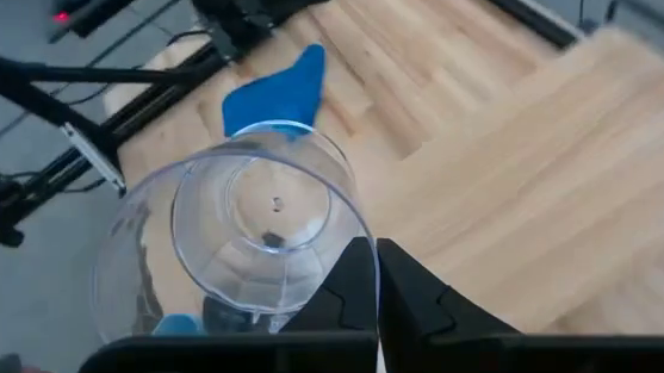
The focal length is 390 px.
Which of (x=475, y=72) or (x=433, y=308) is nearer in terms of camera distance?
(x=433, y=308)

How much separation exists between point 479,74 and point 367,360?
2.042 ft

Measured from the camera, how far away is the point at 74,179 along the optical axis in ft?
2.728

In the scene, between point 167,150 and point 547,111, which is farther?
point 167,150

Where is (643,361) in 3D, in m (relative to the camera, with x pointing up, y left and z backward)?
(-0.017, -0.029, -0.035)

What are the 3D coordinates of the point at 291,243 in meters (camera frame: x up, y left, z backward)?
(-0.025, 0.018, -0.169)

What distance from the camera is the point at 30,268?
79.94 inches

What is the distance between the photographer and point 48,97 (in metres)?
0.690

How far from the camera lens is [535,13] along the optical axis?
1.906 feet

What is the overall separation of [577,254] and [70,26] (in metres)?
1.221

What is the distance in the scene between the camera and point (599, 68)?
370mm

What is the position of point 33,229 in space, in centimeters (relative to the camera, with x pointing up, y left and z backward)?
(-23.7, 164.0, -215.5)

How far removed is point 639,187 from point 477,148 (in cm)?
13.6

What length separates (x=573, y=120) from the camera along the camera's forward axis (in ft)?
1.168

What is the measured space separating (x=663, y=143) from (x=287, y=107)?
0.516 meters

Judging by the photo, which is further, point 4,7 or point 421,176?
point 4,7

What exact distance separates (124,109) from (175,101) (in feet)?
0.403

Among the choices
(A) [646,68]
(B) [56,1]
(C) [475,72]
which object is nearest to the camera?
(A) [646,68]

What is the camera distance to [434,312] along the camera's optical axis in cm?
6.5

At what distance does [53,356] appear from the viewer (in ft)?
5.688

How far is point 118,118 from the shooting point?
0.835 meters

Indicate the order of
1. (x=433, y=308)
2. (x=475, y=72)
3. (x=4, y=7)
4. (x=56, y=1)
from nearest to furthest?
(x=433, y=308), (x=475, y=72), (x=56, y=1), (x=4, y=7)

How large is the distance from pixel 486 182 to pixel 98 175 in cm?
80.4
